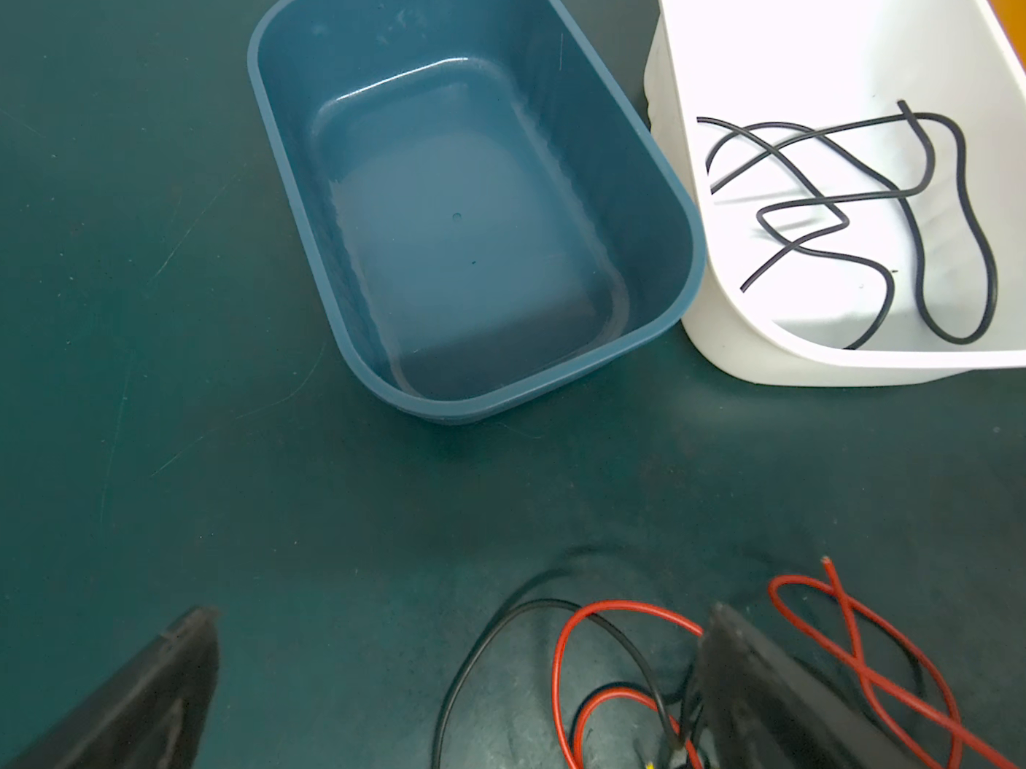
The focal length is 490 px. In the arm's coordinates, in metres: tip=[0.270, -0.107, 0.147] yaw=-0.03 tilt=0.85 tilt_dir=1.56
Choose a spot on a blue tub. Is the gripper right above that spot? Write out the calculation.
Blue tub: at (499, 226)
Going straight down, the gripper lands at: (458, 600)
Offset right in the picture ≈ 0.027 m
Offset up in the picture ≈ 0.187 m
Picture right, in the arm's axes = (cos(yaw), sin(yaw)) = (cos(-0.03), sin(-0.03)) = (1.000, -0.030)
Picture up, in the arm's axes = (-sin(yaw), cos(yaw)) = (0.030, 1.000)
Move = offset right × picture right + offset up × picture up = 0.027 × (1.000, -0.030) + 0.187 × (0.030, 1.000) = (0.033, 0.186) m
Target = tip + move = (0.270, -0.107) + (0.033, 0.186) = (0.303, 0.079) m
Length of the move = √(0.033² + 0.186²) = 0.189 m
Lined up (within 0.02 m)? 0.189 ≥ 0.02, so no
